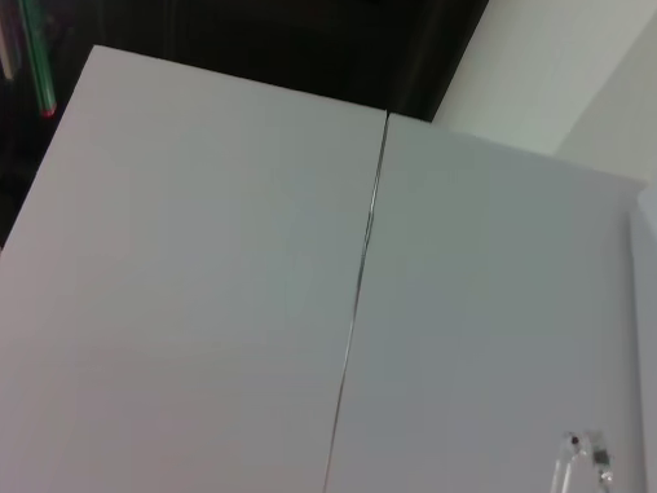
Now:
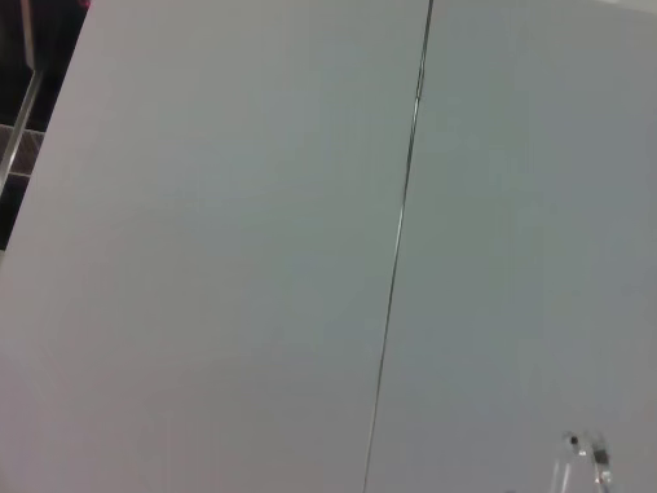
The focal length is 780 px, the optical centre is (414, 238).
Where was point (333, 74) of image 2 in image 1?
[286, 214]
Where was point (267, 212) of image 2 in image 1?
[213, 349]
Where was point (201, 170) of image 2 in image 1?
[150, 305]
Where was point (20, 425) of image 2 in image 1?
out of view
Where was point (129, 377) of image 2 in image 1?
out of view
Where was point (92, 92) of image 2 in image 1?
[47, 227]
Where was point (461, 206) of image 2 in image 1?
[405, 345]
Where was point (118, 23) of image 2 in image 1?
[79, 161]
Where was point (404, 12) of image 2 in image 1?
[357, 158]
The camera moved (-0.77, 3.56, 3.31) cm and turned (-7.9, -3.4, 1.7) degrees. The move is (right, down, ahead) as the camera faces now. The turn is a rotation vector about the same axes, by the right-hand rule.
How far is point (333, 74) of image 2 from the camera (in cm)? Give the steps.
Match in image 1: (286, 214)
Lens distortion: small
Corrected for the turn = (286, 214) rotated by (7.9, 3.4, -1.7) degrees = (330, 109)
Disparity in y = 109 - 74 = 35 px
Pixels from centre = 109 - 238 = -129 px
Depth = (focal length * move down - pixels from centre * move ahead) / disparity = (780 * 3.56 - (-129) * 3.31) / 35 = (2776.8 - (-426.99)) / 35 = 3203.79 / 35 = 91.5 cm
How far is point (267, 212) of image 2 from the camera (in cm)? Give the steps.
Match in image 1: (213, 349)
Lens distortion: small
Corrected for the turn = (213, 349) rotated by (7.9, 3.4, -1.7) degrees = (265, 245)
Disparity in y = 245 - 212 = 33 px
Pixels from centre = 245 - 238 = 7 px
Depth = (focal length * move down - pixels from centre * move ahead) / disparity = (780 * 3.56 - 7 * 3.31) / 33 = (2776.8 - 23.17) / 33 = 2753.63 / 33 = 83.4 cm
